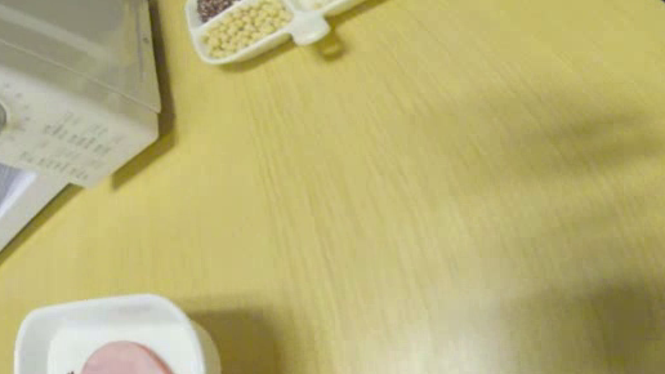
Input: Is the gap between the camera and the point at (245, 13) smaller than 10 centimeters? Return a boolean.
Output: false
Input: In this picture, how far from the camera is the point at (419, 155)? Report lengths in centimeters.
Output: It's roughly 19.6 centimeters from the lens.
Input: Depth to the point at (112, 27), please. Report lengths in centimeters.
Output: Roughly 29.6 centimeters from the viewpoint.
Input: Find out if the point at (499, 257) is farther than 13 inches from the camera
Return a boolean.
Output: false
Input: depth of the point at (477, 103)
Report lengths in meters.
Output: About 0.193 meters from the camera.
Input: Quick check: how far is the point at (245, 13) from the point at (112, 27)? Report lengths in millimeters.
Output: I get 113 millimeters.
